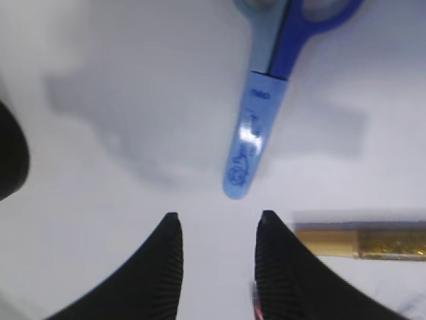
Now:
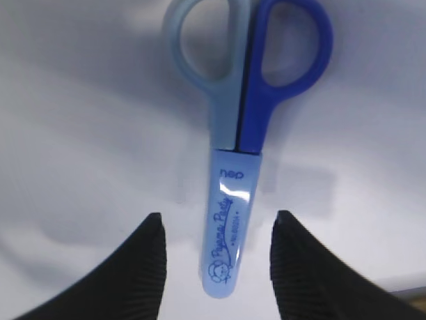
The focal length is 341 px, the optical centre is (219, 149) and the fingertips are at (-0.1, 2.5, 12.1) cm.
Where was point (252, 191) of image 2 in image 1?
[275, 112]
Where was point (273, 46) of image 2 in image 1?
out of view
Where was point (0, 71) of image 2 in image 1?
out of view
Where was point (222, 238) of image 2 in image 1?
[243, 149]
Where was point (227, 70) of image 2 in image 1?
[272, 3]
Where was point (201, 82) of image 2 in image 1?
[250, 13]
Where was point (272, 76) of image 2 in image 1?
[311, 12]
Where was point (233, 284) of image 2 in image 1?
[247, 189]
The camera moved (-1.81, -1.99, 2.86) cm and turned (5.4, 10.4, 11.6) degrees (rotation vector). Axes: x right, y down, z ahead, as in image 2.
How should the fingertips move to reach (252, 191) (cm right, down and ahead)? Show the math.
Same point in image 1: (275, 112)
Lens distortion: small
Without the rotation = (275, 112) rotated by (-5.4, -10.4, -11.6) degrees = (208, 140)
Parallax in y = 140 - 191 = -51 px
Pixels from centre = 140 - 149 = -9 px
Depth = (focal length × move down - pixels from centre × move ahead) / parallax = (341 × (-1.99) - (-9) × 2.86) / (-51) = (-678.59 - (-25.74)) / (-51) = -652.85 / (-51) = 12.8 cm
Right of the camera = (x - centre x) × depth / focal length = (252 - 219) × 12.8 / 341 = 1.2 cm
Down from the camera = (y - centre y) × depth / focal length = (191 - 149) × 12.8 / 341 = 1.6 cm
From the fingertips = (right, down, depth) - fingertips = (1.2, 1.6, 12.8) - (-0.1, 2.5, 12.1) = (1.3, -0.9, 0.7) cm
Between the fingers? maybe
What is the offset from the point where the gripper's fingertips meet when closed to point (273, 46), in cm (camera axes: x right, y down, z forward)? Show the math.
Same point in image 1: out of view, so can't triangulate
Estimated depth ≈ 11.4 cm
Right of the camera = (x - centre x) × depth / focal length = (273 - 219) × 11.4 / 341 = 1.8 cm
Down from the camera = (y - centre y) × depth / focal length = (46 - 149) × 11.4 / 341 = -3.4 cm
From the fingertips = (right, down, depth) - fingertips = (1.8, -3.4, 11.4) - (-0.1, 2.5, 12.1) = (1.9, -5.9, -0.7) cm
Between the fingers? no
